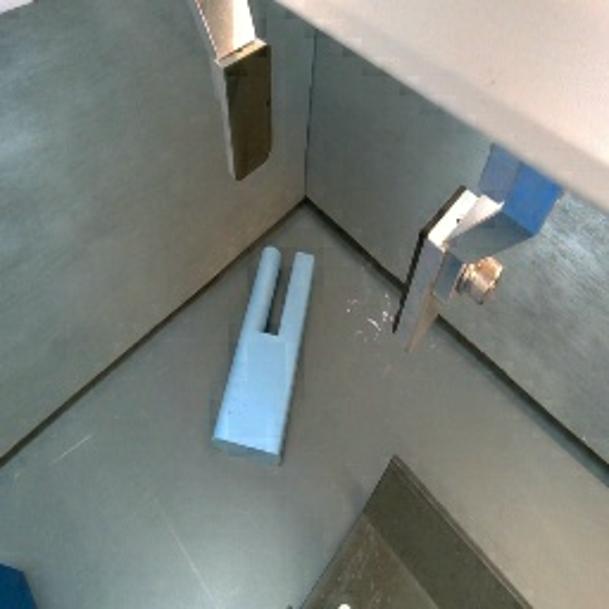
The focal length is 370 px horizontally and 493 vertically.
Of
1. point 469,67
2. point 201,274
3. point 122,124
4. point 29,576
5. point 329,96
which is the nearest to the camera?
point 469,67

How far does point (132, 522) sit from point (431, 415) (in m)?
0.236

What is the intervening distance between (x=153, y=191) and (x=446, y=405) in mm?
285

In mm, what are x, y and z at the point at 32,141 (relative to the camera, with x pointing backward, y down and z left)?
(-280, -94, 201)

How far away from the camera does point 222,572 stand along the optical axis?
9.81 inches

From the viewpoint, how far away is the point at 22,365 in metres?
0.281

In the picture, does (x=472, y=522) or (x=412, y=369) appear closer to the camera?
(x=472, y=522)

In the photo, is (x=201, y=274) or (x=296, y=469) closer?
(x=296, y=469)

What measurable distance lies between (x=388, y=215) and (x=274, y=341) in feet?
0.486

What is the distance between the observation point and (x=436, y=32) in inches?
2.60

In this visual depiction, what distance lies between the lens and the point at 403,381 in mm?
315

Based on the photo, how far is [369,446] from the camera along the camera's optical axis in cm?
29.0

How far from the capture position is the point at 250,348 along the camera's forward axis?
1.009 ft

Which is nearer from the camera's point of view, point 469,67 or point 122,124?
point 469,67

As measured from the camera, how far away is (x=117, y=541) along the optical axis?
0.846 ft

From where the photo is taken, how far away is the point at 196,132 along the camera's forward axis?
1.128 ft

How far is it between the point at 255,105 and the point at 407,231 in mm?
230

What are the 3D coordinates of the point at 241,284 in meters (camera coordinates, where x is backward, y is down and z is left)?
(-0.364, -0.017, 0.055)

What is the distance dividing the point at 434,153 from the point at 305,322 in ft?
0.546

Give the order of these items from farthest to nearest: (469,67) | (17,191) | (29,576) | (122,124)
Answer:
1. (122,124)
2. (17,191)
3. (29,576)
4. (469,67)

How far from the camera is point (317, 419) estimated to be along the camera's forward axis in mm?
300

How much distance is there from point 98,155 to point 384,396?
0.278 m

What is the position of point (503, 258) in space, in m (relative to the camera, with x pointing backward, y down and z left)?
(-0.311, -0.031, -0.173)
